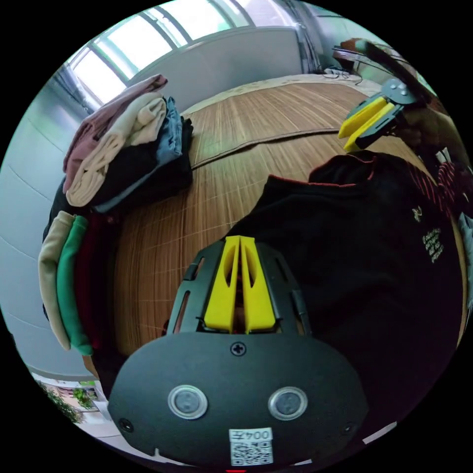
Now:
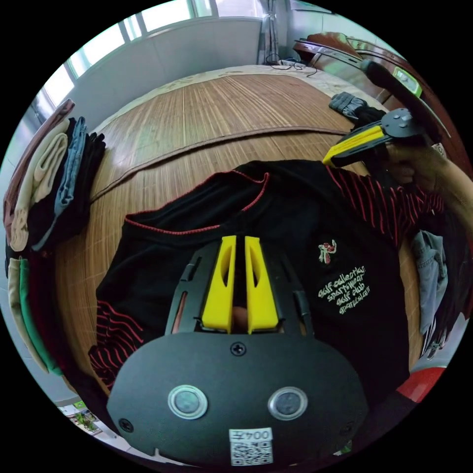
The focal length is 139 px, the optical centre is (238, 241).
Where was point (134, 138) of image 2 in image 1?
[232, 122]
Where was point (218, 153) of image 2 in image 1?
[331, 139]
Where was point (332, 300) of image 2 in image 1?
[427, 249]
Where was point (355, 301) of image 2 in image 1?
[437, 254]
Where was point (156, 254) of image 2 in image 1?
[308, 201]
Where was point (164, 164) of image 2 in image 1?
[285, 141]
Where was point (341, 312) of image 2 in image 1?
[432, 260]
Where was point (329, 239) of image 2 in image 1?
[416, 206]
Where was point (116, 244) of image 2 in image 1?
[243, 197]
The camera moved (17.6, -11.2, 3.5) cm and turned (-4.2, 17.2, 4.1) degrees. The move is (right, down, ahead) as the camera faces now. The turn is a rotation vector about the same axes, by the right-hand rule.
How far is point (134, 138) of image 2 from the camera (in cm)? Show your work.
Match in image 1: (232, 122)
Lens distortion: too large to triangulate
Estimated depth ≈ 30.2 cm
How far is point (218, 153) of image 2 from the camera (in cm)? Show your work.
Match in image 1: (331, 139)
Lens distortion: too large to triangulate
Estimated depth ≈ 25.2 cm
